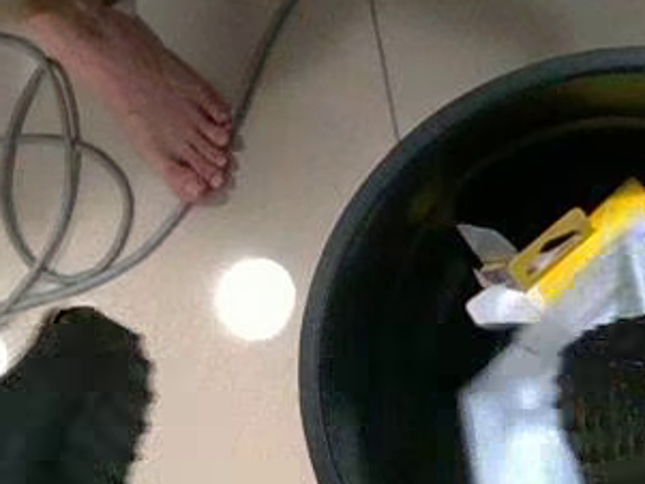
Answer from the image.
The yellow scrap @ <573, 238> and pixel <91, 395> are 34.8 cm apart.
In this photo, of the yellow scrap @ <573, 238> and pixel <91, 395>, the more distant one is the yellow scrap @ <573, 238>.
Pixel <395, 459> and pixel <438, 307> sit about 8.2 cm from each other.
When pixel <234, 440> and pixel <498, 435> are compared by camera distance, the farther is pixel <234, 440>.
